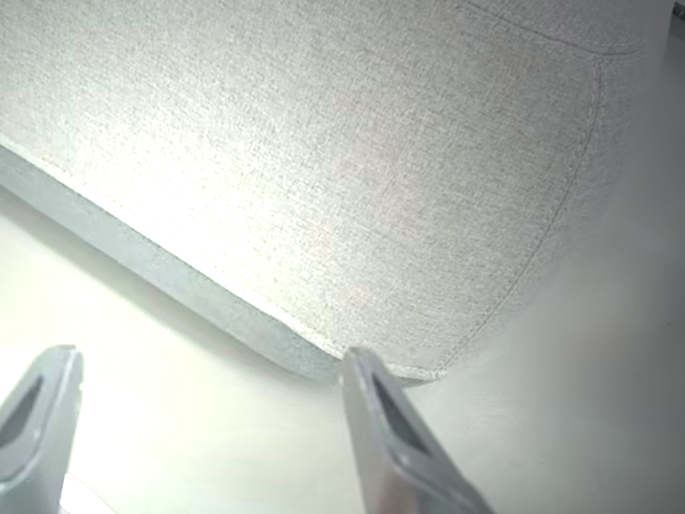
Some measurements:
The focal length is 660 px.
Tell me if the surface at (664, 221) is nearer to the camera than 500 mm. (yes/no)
no
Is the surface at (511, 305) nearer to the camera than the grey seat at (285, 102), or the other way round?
It looks like the grey seat at (285, 102) is nearer.
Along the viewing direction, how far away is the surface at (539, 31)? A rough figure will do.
The camera is 343 mm from the surface at (539, 31).
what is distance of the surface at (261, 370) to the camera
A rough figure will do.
Close to 524 mm.
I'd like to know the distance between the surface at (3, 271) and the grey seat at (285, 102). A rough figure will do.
Just about 290 mm.
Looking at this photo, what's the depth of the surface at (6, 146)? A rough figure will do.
That's 433 mm.
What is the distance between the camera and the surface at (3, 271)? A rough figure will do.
485 mm from the camera.
